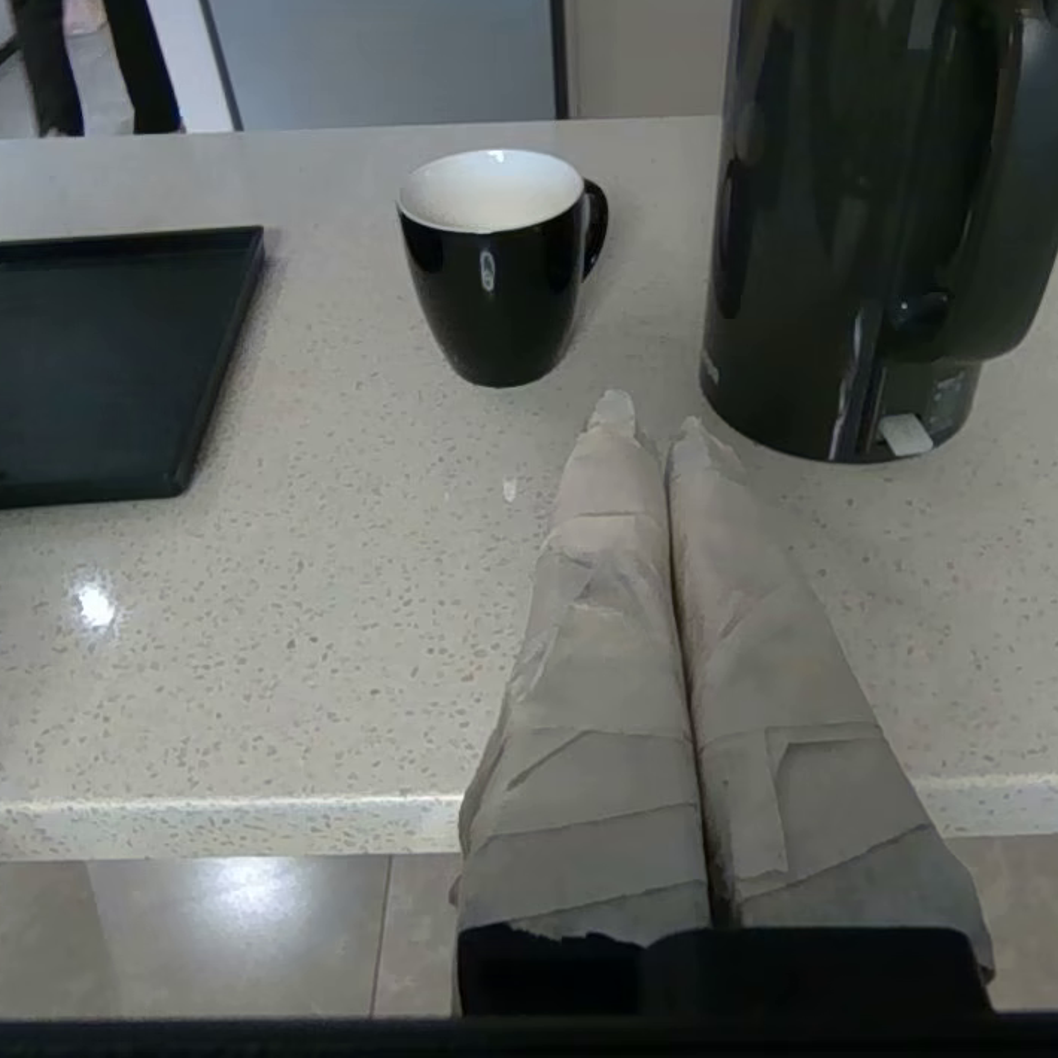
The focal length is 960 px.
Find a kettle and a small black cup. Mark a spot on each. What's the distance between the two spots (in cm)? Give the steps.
Kettle: at (914, 91), depth ≈ 32.5 cm
Small black cup: at (504, 240), depth ≈ 42.8 cm
Difference in the image plane ≈ 14.9 cm
Depth difference = 42.8 − 32.5 = 10.3 cm
Total distance = √(difference in the image plane² + depth difference²) = √(14.9² + 10.3²) = 18.1 cm
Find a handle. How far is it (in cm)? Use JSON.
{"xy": [994, 277], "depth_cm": 32.2}
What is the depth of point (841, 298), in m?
0.389
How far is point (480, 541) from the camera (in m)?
0.422
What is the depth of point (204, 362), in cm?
51.9
